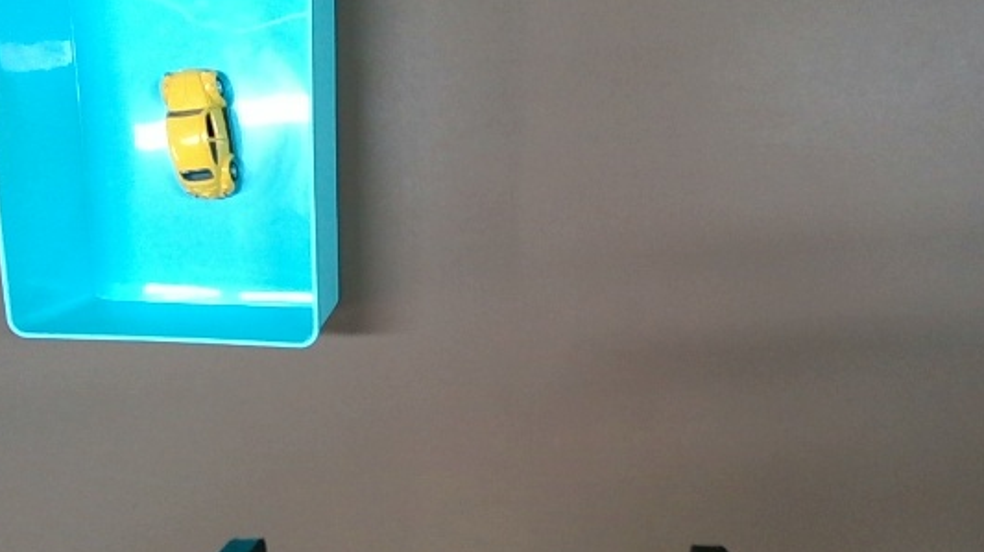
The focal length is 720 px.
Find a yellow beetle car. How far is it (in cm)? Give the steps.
Position in the image: (196, 132)
Edge pixels: (188, 71), (210, 198)
Apparent span = √((210 − 188)² + (198 − 71)²) = 129 px
Real span ≈ 10.4 cm
Depth = focal length × real span / apparent span = 720 × 10.4 / 129 = 58.0 cm
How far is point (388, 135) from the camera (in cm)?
61.5
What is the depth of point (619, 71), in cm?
60.4
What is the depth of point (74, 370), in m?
0.655
